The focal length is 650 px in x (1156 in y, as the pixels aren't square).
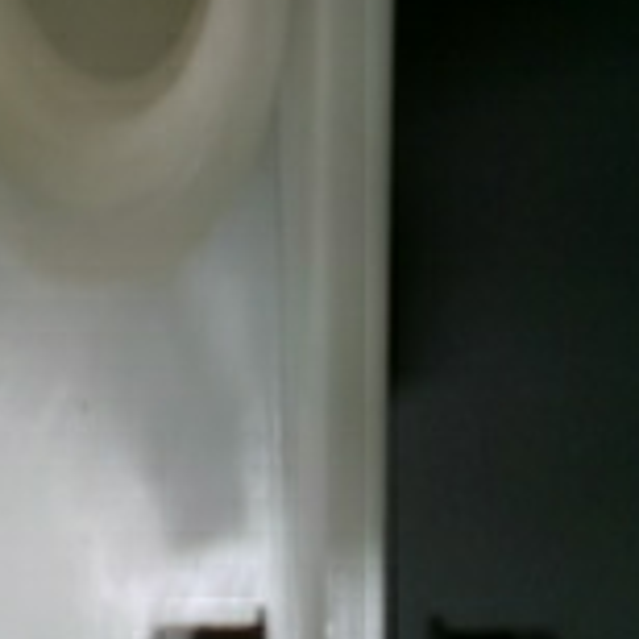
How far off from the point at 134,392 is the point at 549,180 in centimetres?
6.5

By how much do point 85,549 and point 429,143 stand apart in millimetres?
61

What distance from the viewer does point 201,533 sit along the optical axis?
10.1 centimetres

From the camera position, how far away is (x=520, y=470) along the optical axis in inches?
4.45

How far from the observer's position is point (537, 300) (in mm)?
106

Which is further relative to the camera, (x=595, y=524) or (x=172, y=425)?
(x=595, y=524)

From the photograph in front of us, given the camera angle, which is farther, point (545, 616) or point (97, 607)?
point (545, 616)

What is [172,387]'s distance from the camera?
0.094 meters

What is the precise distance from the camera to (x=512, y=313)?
0.348ft

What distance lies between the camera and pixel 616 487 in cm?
11.8

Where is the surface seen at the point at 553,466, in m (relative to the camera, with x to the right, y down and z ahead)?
(0.040, 0.014, 0.114)

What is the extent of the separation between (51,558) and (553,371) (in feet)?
0.266

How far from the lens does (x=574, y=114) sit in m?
0.101

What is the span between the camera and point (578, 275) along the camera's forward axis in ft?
0.351

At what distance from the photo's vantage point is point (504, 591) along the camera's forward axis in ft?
0.387

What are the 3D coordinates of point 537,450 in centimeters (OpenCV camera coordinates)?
(3.7, 1.3, 11.3)

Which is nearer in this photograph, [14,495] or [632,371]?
[14,495]

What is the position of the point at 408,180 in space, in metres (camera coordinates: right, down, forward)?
(0.013, -0.011, 0.093)

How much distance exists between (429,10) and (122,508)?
6.0 cm

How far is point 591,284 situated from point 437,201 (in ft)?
0.094
